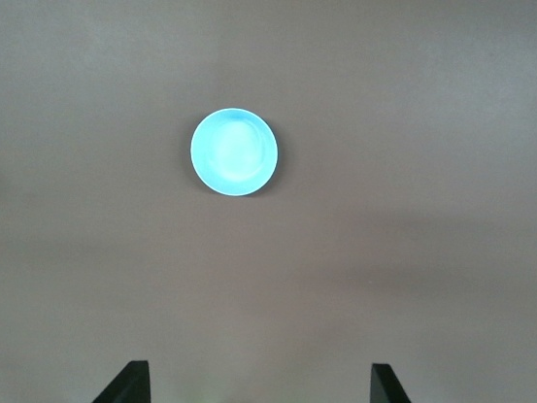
how do i move the hand so it points straight at the blue bowl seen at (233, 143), left/right and up/down
Answer in a sentence.
Move the gripper 3 in to the left and 6 in up.
Please estimate how far the blue bowl lies ahead of the gripper tips along its pointing axis. Tell me briefly.
Around 16 in forward.
